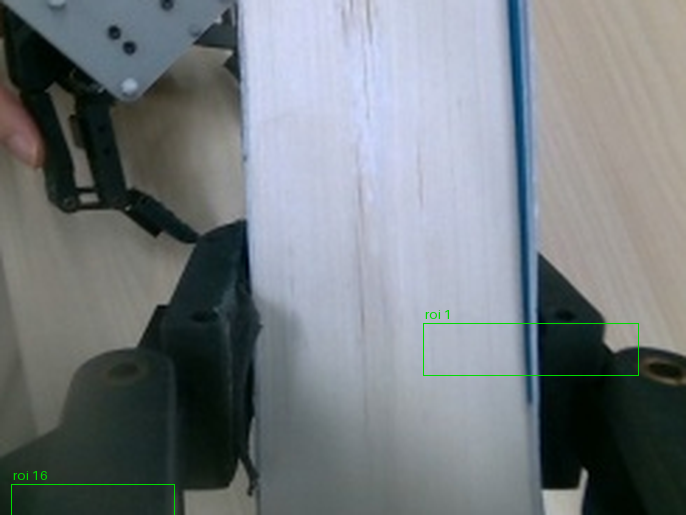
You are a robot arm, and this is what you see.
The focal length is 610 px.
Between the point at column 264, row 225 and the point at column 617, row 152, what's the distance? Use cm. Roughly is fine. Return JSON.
{"estimate_cm": 30}
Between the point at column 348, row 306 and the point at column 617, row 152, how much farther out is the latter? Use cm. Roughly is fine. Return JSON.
{"estimate_cm": 26}
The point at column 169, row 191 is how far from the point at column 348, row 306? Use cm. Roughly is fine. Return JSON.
{"estimate_cm": 26}
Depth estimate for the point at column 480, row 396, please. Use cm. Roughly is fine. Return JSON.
{"estimate_cm": 8}
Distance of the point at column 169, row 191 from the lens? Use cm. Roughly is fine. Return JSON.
{"estimate_cm": 32}
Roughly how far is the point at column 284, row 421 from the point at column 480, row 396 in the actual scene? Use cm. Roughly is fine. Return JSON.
{"estimate_cm": 3}
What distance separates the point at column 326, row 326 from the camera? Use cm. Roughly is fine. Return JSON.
{"estimate_cm": 8}
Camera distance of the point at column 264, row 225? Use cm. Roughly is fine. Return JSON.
{"estimate_cm": 9}
